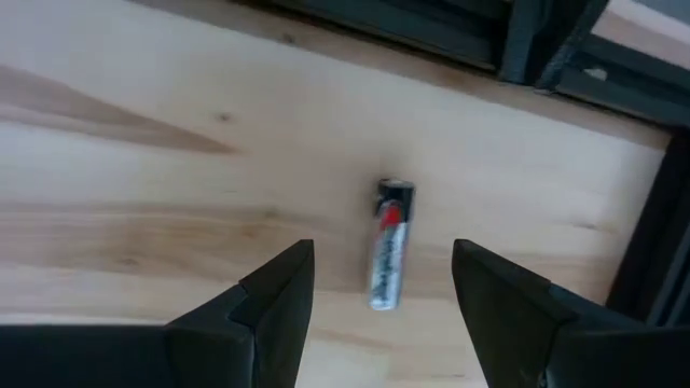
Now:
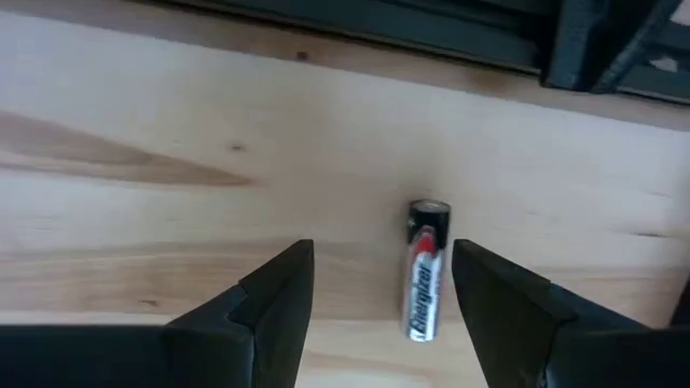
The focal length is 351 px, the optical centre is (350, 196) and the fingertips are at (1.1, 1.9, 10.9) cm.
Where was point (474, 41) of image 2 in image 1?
[440, 36]
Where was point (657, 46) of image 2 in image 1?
[587, 55]
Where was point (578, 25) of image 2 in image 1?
[524, 28]
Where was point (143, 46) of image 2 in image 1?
[146, 17]
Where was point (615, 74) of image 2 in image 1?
[552, 70]
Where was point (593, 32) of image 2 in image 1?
[536, 37]
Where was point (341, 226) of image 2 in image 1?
[313, 198]
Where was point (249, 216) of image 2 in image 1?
[229, 182]
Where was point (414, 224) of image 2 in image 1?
[381, 199]
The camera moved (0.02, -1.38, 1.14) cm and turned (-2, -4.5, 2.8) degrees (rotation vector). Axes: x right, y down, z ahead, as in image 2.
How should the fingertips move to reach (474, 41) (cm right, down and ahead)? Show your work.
In image 1: (440, 36)
Lens distortion: small
With the camera's turn undone = (440, 36) rotated by (2, 4.5, -2.8) degrees = (463, 12)
Disparity in y = 12 − 41 = -29 px
Pixels from centre = 12 − 196 = -184 px
Depth = (focal length × move down − pixels from centre × move ahead) / disparity = (351 × (-1.38) − (-184) × 1.14) / (-29) = (-484.38 − (-209.76)) / (-29) = -274.62 / (-29) = 9.5 cm
Right of the camera = (x − centre x) × depth / focal length = (474 − 350) × 9.5 / 351 = 3.4 cm
Down from the camera = (y − centre y) × depth / focal length = (41 − 196) × 9.5 / 351 = -4.2 cm
Offset = (right, down, depth) − fingertips = (3.4, -4.2, 9.5) − (1.1, 1.9, 10.9) = (2.3, -6.1, -1.4) cm
Between the fingers? no
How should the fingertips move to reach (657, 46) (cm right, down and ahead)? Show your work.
In image 1: (587, 55)
Lens distortion: small
With the camera's turn undone = (587, 55) rotated by (2, 4.5, -2.8) degrees = (626, 19)
Disparity in x = 626 − 657 = -31 px
Pixels from centre = 626 − 350 = 276 px
Depth = (focal length × move right − pixels from centre × move ahead) / disparity = (351 × 0.02 − 276 × 1.14) / (-31) = (7.02 − 314.64) / (-31) = -307.62 / (-31) = 9.9 cm
Right of the camera = (x − centre x) × depth / focal length = (657 − 350) × 9.9 / 351 = 8.7 cm
Down from the camera = (y − centre y) × depth / focal length = (46 − 196) × 9.9 / 351 = -4.2 cm
Offset = (right, down, depth) − fingertips = (8.7, -4.2, 9.9) − (1.1, 1.9, 10.9) = (7.6, -6.1, -1.0) cm
Between the fingers? no
